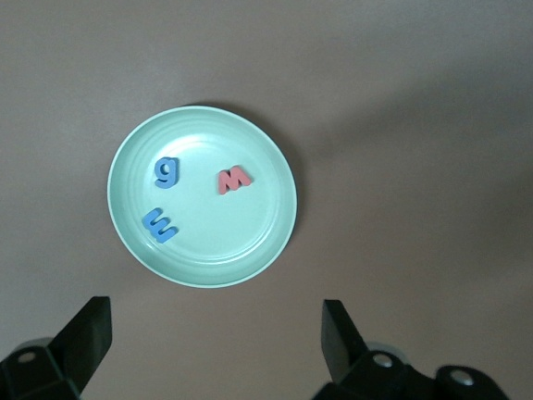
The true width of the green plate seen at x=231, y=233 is 19.9 centimetres.
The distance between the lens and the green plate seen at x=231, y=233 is 40.3 centimetres.
